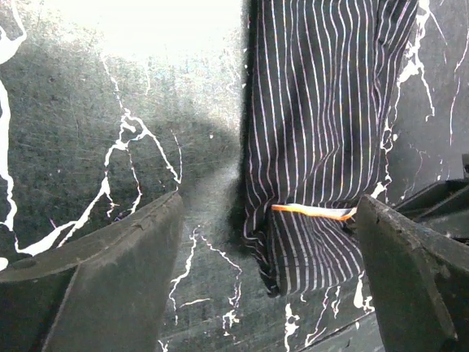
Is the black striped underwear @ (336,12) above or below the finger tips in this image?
above

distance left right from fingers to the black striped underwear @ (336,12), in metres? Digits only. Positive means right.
0.036

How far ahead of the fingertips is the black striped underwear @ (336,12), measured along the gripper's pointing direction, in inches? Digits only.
3.9

